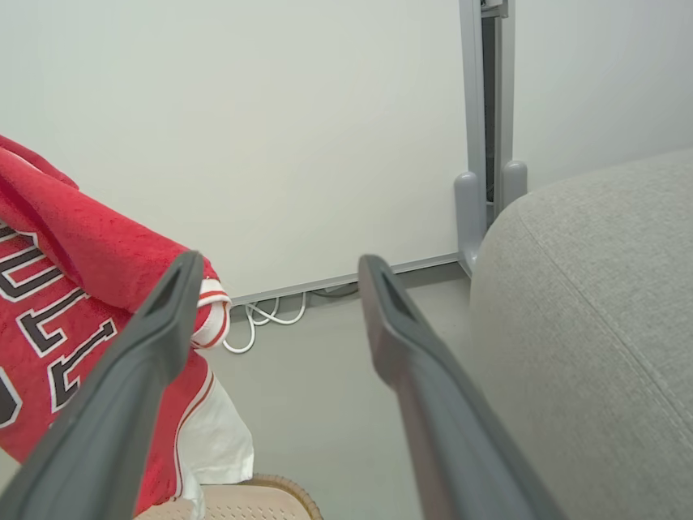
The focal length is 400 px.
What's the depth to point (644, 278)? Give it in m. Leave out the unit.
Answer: 0.292
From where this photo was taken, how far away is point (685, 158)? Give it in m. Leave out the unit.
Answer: 0.408
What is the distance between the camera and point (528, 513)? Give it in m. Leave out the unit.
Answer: 0.056
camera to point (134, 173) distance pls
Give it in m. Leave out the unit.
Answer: 0.646
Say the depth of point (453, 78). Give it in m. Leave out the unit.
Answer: 0.632
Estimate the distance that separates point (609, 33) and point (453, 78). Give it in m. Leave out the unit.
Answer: 0.233
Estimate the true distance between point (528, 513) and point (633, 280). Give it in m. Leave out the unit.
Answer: 0.294
